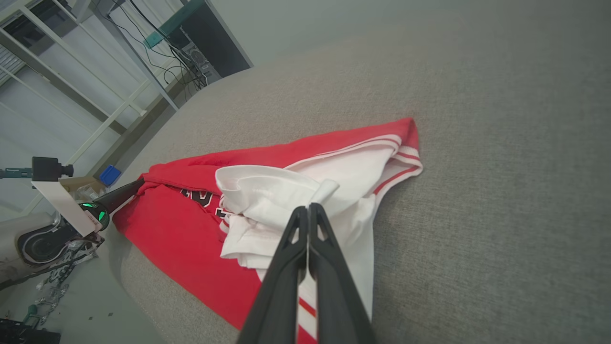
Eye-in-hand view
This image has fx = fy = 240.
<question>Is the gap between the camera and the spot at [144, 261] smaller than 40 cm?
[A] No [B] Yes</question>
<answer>B</answer>
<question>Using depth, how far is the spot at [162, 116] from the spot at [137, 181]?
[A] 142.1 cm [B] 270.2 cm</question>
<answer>A</answer>
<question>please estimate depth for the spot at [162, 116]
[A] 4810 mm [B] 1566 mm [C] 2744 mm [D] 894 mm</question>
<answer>B</answer>
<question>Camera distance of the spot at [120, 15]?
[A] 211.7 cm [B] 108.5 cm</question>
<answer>B</answer>
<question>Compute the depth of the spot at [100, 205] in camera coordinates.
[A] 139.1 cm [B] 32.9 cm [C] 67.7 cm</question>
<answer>B</answer>
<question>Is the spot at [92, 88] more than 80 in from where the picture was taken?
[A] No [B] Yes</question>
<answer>A</answer>
